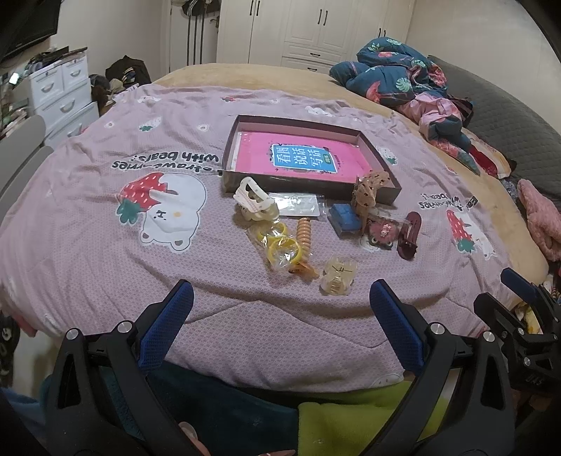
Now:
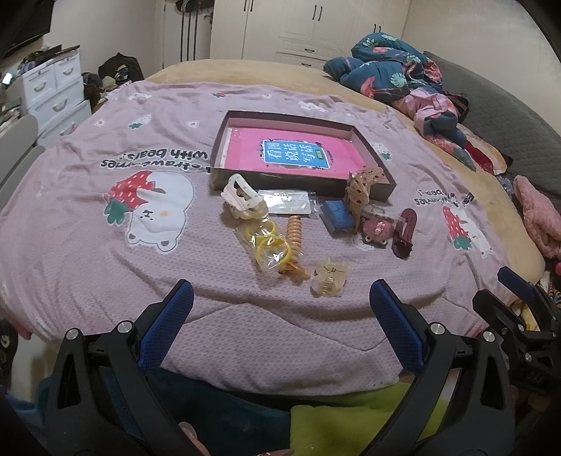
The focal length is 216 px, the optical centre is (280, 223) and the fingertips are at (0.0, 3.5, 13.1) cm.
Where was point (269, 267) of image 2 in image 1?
[280, 266]
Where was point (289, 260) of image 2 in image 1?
[300, 259]
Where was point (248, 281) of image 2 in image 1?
[259, 280]
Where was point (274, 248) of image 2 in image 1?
[285, 248]
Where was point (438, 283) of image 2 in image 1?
[441, 284]
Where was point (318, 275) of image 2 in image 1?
[326, 275]
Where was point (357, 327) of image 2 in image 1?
[364, 325]
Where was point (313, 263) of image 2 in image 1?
[322, 263]
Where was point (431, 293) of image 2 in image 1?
[434, 293]
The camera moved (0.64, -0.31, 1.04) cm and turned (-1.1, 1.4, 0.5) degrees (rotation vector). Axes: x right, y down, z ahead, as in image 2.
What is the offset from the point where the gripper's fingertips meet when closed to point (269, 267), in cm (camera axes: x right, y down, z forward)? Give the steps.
In image 1: (280, 266)
Lens distortion: small
Corrected for the turn = (280, 266) rotated by (1.1, -1.4, -0.5) degrees = (275, 262)
Parallax in x = 275 - 269 = 6 px, too small to triangulate
Estimated depth ≈ 22.3 cm
Right of the camera = (x - centre x) × depth / focal length = (269 - 280) × 22.3 / 216 = -1.1 cm
Down from the camera = (y - centre y) × depth / focal length = (267 - 223) × 22.3 / 216 = 4.5 cm
From the fingertips = (right, down, depth) - fingertips = (-1.1, 4.5, 22.3) - (0.0, 3.5, 13.1) = (-1.1, 1.0, 9.2) cm
Between the fingers? no
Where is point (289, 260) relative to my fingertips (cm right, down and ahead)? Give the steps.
In image 1: (300, 259)
Lens distortion: small
Corrected for the turn = (300, 259) rotated by (1.1, -1.4, -0.5) degrees = (295, 255)
Parallax in x = 295 - 289 = 6 px, too small to triangulate
Estimated depth ≈ 21.9 cm
Right of the camera = (x - centre x) × depth / focal length = (289 - 280) × 21.9 / 216 = 0.9 cm
Down from the camera = (y - centre y) × depth / focal length = (260 - 223) × 21.9 / 216 = 3.8 cm
From the fingertips = (right, down, depth) - fingertips = (0.9, 3.8, 21.9) - (0.0, 3.5, 13.1) = (0.9, 0.3, 8.8) cm
Between the fingers? no
